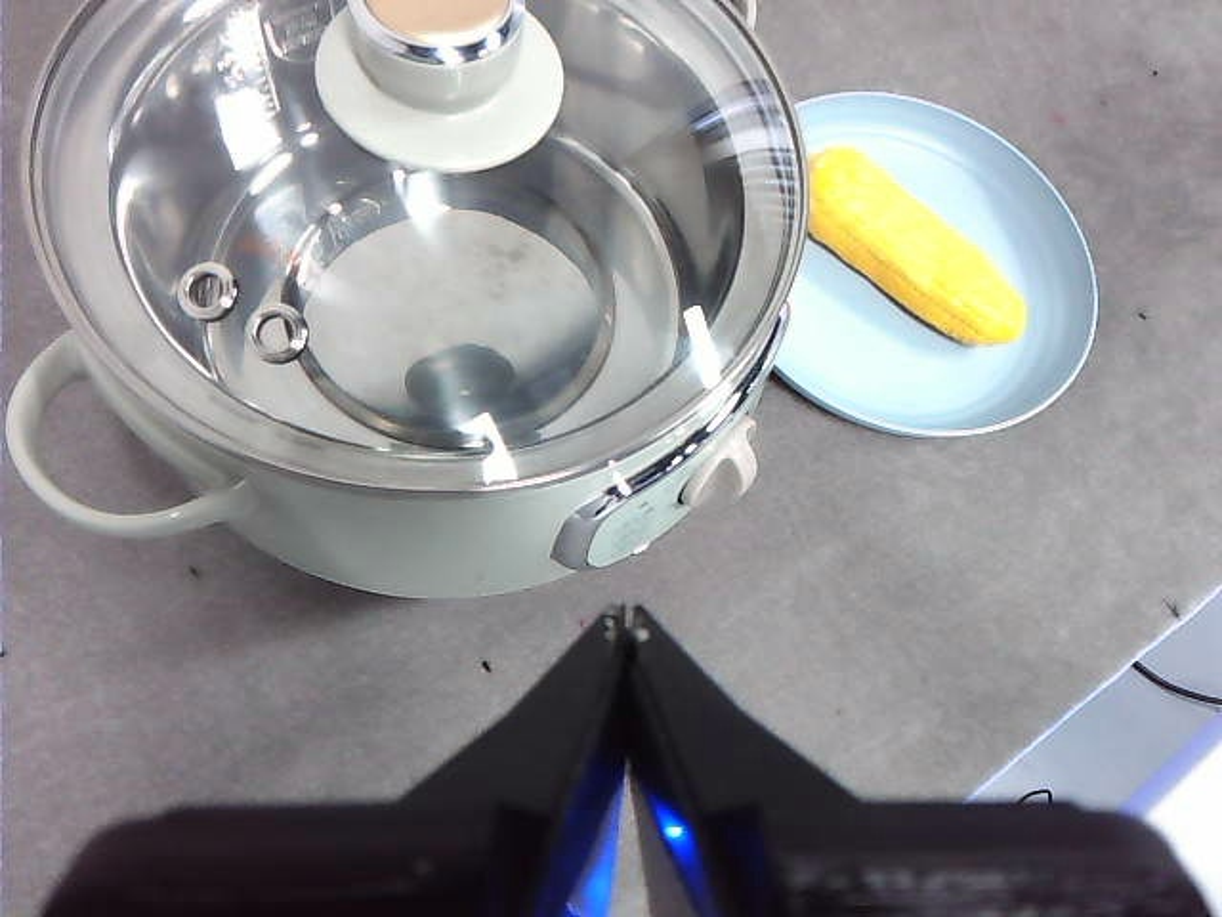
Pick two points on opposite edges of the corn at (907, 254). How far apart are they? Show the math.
True size ≈ 4.4 cm
Edges: (879, 289), (939, 217)
Size in pixels = √((939 − 879)² + (289 − 217)²) = 94 px
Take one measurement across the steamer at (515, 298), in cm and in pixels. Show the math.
True size ≈ 21.5 cm
Edges: (56, 298), (787, 298)
Size in pixels = 787 − 56 = 731 px
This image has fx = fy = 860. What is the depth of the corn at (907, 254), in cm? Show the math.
Depth = focal length × true size ÷ size in pixels = 860 × 4.4 ÷ 94 = 40.3 cm
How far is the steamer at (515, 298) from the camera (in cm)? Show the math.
Depth = focal length × true size ÷ size in pixels = 860 × 21.5 ÷ 731 = 25.3 cm
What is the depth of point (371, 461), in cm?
24.1
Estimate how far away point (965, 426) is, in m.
0.417
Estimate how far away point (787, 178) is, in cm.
30.5
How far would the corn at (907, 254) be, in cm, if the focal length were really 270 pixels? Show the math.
Depth = focal length × true size ÷ size in pixels = 270 × 4.4 ÷ 94 = 12.6 cm
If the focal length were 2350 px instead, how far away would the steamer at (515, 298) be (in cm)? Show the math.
Depth = focal length × true size ÷ size in pixels = 2350 × 21.5 ÷ 731 = 69.1 cm
